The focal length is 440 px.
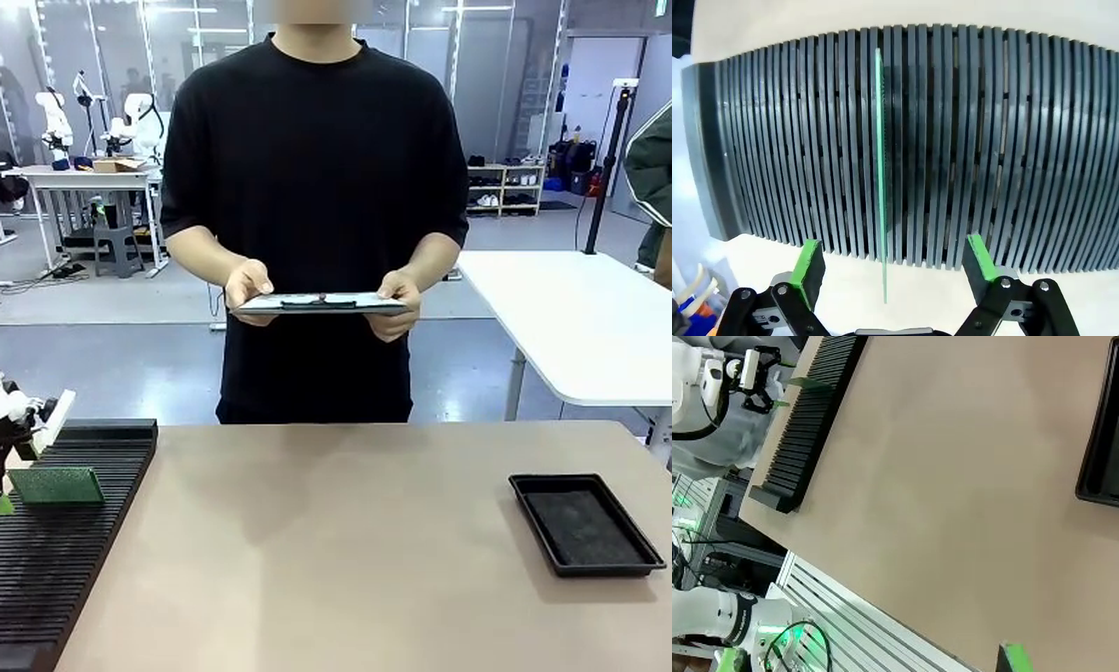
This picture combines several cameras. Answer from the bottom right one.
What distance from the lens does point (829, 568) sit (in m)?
0.719

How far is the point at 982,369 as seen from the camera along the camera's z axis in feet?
1.959

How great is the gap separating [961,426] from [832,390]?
1.245 ft

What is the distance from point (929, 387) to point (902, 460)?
12.6 centimetres

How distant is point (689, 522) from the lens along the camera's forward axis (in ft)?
6.170

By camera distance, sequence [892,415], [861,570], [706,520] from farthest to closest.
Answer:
[706,520], [892,415], [861,570]

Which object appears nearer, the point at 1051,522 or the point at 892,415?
the point at 1051,522

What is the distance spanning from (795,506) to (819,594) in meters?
0.247

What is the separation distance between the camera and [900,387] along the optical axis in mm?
736

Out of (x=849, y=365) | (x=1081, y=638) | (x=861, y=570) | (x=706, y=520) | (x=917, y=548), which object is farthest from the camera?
(x=706, y=520)

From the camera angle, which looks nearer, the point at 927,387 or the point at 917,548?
the point at 917,548

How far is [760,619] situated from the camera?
95.1cm

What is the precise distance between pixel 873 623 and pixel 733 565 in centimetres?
199.4

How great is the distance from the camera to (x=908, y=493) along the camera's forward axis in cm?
63.2

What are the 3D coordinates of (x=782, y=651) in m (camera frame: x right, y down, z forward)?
(-0.267, 0.353, 0.973)

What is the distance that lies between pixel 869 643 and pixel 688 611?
0.395 meters

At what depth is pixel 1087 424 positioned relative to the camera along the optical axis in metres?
0.446

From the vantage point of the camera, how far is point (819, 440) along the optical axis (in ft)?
2.837

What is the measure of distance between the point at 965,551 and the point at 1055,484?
136mm

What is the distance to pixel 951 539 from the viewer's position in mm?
545

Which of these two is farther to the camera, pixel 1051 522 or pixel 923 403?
pixel 923 403

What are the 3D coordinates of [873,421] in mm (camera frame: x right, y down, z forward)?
(-37, -147, 763)

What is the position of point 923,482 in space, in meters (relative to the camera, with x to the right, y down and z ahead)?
(0.040, -0.031, 0.616)
